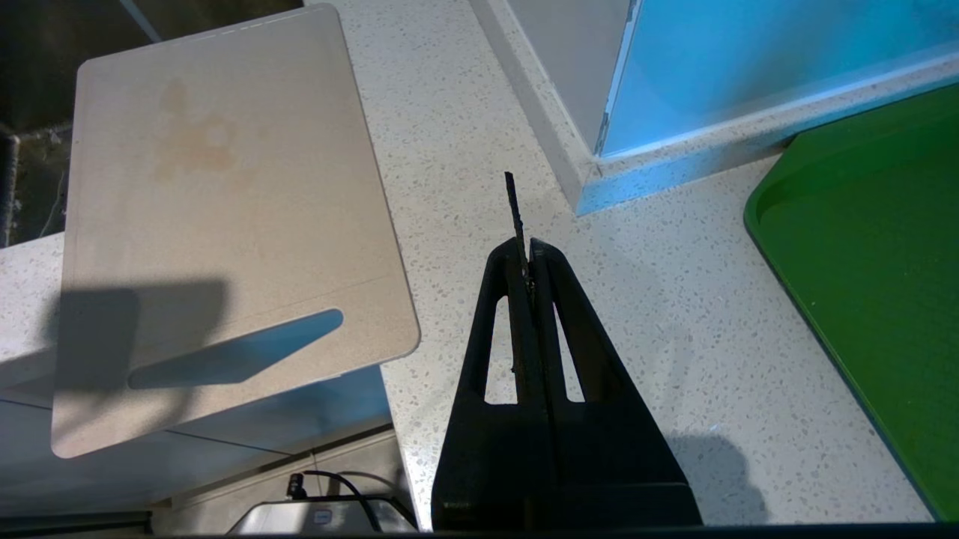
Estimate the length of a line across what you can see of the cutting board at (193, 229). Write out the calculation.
Actual span ≈ 24.9 cm
Endpoints: (63, 262), (380, 183)
Span in the image = sqrt((380 - 63)^2 + (262 - 183)^2) = 327 px
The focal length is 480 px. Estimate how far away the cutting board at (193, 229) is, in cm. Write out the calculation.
Depth = focal length * actual span / span in the image = 480 * 24.9 / 327 = 36.6 cm
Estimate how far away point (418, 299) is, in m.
0.35
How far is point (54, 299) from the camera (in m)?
0.36
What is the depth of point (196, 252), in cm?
36.8
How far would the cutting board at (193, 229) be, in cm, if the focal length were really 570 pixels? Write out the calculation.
Depth = focal length * actual span / span in the image = 570 * 24.9 / 327 = 43.4 cm
